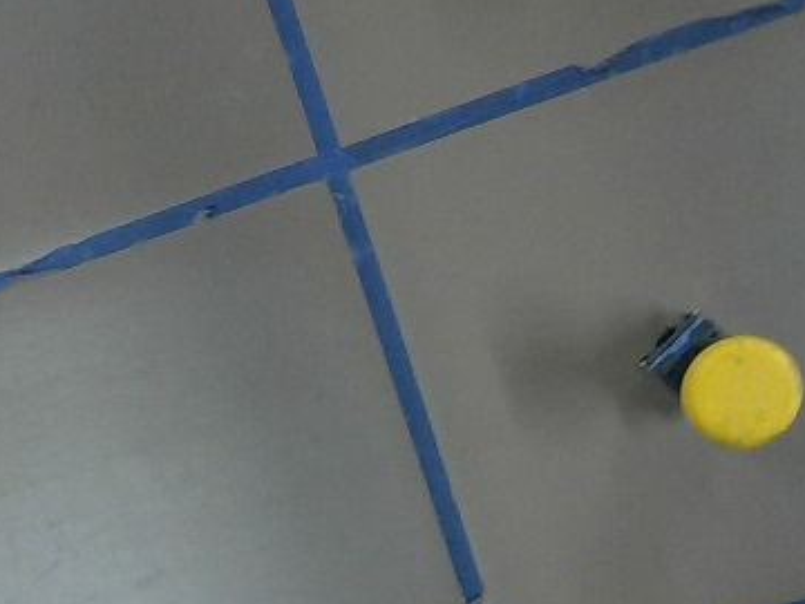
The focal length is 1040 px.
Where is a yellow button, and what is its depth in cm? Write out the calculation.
Position in the image: (743, 390)
Edge pixels: (692, 365), (794, 416)
Size in pixels = √((794 − 692)² + (416 − 365)²) = 114 px
Actual size ≈ 3.7 cm
Depth = focal length × actual size / size in pixels = 1040 × 3.7 / 114 = 33.8 cm
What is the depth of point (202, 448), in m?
0.460
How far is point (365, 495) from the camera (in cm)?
45.2
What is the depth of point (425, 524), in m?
0.450
